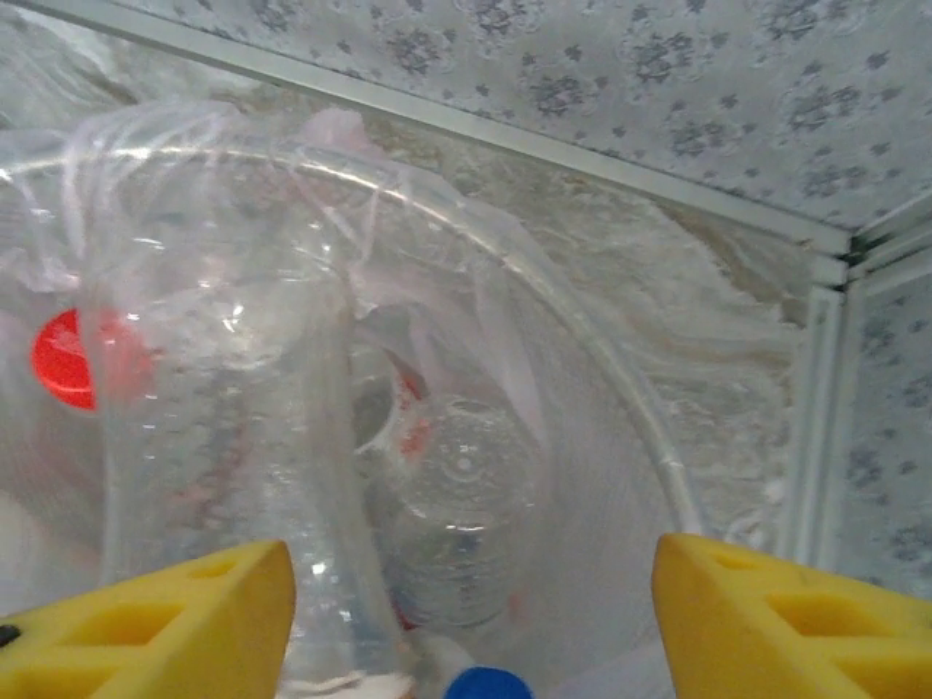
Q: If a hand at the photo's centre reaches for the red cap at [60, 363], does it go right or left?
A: left
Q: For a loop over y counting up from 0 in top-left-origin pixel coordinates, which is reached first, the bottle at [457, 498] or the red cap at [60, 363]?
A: the red cap
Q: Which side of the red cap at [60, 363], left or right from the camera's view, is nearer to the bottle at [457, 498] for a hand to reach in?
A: right
